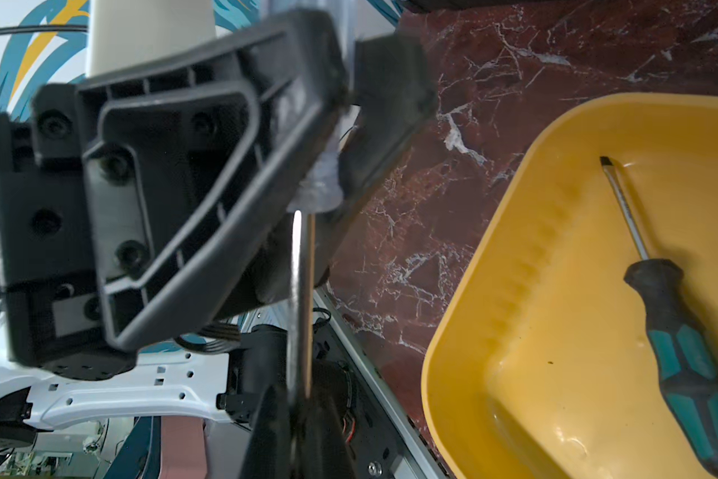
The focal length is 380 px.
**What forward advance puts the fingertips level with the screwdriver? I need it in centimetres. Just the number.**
6.6

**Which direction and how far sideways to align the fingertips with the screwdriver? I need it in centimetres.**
right by 19.6

